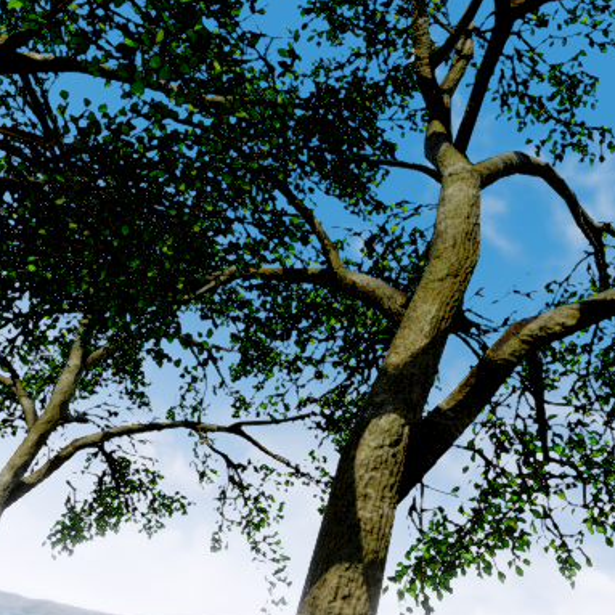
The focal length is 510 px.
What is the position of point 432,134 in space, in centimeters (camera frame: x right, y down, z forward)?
(262, -348, 1085)

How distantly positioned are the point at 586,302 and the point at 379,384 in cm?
322

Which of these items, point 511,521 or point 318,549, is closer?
point 318,549

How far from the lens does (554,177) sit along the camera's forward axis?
487 inches

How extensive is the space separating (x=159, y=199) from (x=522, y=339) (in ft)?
20.0

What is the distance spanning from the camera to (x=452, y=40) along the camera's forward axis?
1144 centimetres

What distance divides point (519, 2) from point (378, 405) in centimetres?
757

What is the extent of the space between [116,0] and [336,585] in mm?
8036

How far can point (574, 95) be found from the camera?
15.2 metres

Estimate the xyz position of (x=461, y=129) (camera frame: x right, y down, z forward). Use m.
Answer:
(2.74, -3.05, 9.21)

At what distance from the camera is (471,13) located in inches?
434

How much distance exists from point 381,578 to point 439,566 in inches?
280

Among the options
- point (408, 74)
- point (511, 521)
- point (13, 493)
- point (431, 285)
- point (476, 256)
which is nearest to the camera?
point (431, 285)

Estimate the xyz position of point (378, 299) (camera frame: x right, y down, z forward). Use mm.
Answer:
(1121, -85, 7906)

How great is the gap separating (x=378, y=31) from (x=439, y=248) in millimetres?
9891

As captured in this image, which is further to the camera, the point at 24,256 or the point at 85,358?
the point at 85,358

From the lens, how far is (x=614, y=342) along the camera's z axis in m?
18.4

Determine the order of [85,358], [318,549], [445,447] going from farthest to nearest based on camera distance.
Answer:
[85,358], [445,447], [318,549]

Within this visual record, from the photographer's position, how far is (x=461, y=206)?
758 centimetres

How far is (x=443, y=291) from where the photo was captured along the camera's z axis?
6488 mm

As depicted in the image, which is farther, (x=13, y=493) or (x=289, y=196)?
(x=13, y=493)

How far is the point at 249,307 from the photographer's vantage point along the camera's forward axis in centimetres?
1033

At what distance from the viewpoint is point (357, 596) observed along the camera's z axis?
4425 mm
